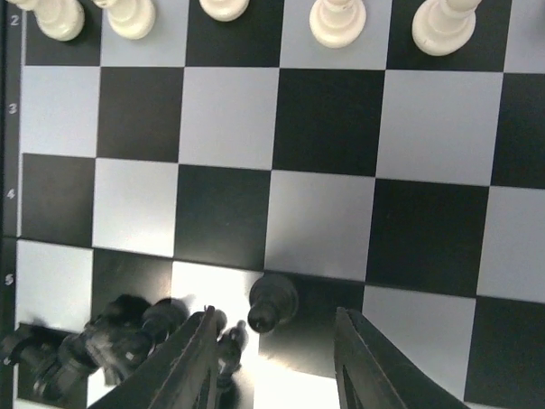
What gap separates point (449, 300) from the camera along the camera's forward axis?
0.342ft

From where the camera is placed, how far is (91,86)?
4.75 inches

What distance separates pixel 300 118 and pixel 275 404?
93 millimetres

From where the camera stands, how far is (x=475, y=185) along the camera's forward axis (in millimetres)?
101

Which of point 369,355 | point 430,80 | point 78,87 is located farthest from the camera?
point 78,87

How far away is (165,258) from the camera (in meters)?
0.119

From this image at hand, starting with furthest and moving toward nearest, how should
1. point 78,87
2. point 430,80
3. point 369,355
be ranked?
point 78,87, point 430,80, point 369,355

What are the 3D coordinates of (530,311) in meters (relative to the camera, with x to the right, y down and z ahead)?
(0.073, 0.030, 0.101)

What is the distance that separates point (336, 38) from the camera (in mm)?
101

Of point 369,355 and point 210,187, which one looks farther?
point 210,187

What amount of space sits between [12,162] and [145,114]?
5.8cm

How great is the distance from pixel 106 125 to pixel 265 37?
6.2 cm

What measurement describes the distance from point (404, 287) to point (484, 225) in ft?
0.094

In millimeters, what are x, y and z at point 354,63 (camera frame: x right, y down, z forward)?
(24, -42, 105)

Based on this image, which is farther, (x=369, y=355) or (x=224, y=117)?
(x=224, y=117)

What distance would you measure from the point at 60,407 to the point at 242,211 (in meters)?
0.105

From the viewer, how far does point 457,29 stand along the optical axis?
9.3 centimetres

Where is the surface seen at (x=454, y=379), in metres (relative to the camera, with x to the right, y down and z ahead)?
(0.054, 0.052, 0.105)

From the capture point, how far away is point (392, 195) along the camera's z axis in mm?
105

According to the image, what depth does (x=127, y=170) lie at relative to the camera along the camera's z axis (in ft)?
0.394

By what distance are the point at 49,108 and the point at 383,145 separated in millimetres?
116

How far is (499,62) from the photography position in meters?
0.098

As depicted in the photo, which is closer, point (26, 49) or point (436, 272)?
point (436, 272)
